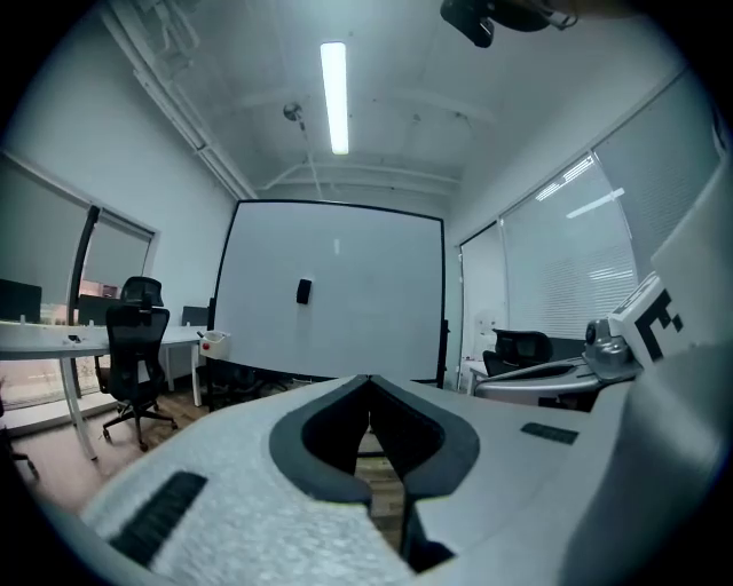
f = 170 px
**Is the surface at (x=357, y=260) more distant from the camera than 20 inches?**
yep

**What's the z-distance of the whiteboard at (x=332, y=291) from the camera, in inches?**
30.9 inches from the camera.

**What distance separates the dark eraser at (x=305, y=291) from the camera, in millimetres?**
Approximately 748 millimetres.

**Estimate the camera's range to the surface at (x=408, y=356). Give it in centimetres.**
About 78.2 centimetres from the camera.

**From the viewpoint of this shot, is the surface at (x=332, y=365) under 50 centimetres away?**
nope

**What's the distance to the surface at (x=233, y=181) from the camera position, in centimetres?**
Maybe 183.6 centimetres.

